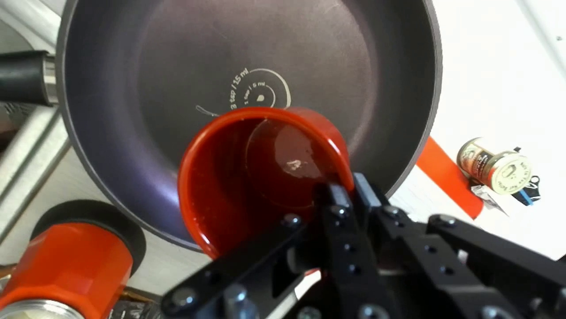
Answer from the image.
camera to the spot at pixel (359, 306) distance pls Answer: 7.5cm
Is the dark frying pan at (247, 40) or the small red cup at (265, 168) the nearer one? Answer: The small red cup
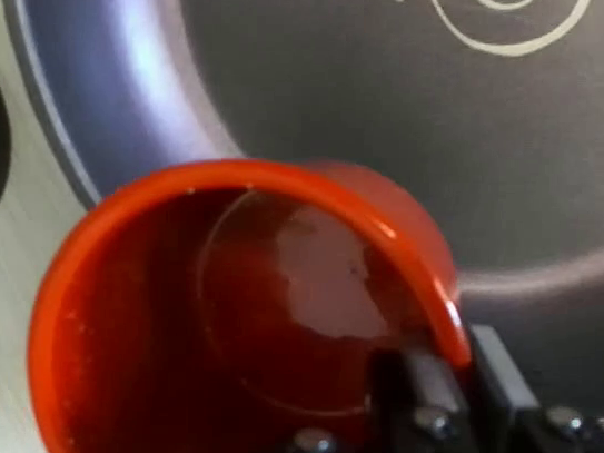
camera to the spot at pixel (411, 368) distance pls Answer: 15.2cm
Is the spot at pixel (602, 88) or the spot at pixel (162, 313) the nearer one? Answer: The spot at pixel (162, 313)
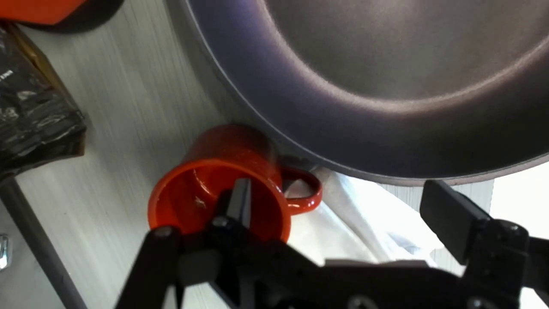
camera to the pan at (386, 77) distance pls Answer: 23.3cm
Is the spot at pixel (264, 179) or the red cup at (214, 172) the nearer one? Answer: The spot at pixel (264, 179)
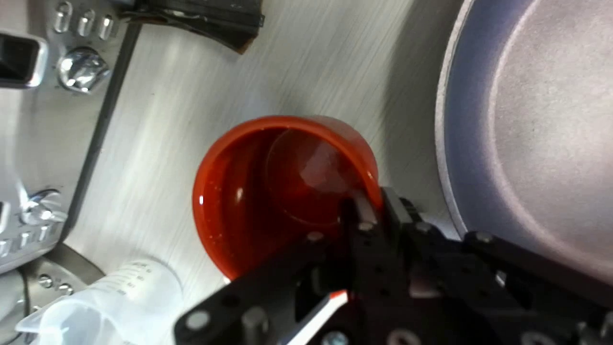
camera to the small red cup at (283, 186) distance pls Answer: 23.4cm
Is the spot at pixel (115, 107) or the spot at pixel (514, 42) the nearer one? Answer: The spot at pixel (514, 42)
